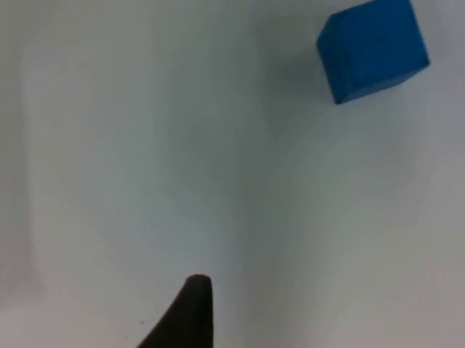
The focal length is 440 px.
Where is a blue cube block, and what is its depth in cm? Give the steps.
Location: (373, 49)
Opposite edges: (322, 63), (420, 30)
Size in pixels = √((420 - 322)² + (63 - 30)²) = 103 px
True size ≈ 6.5 cm
Distance from the camera = focal length · true size / size in pixels = 440 · 6.5 / 103 = 27.8 cm
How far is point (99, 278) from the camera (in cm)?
32.5
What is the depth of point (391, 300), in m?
0.323
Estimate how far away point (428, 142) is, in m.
0.324
